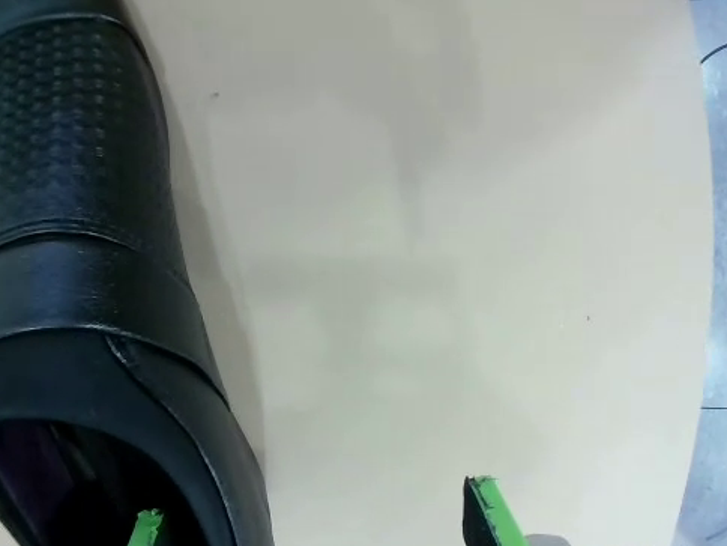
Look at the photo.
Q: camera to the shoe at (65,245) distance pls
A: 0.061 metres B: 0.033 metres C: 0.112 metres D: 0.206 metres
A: C
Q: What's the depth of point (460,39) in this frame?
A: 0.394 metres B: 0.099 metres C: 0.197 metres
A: C
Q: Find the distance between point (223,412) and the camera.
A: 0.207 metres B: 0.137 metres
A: B
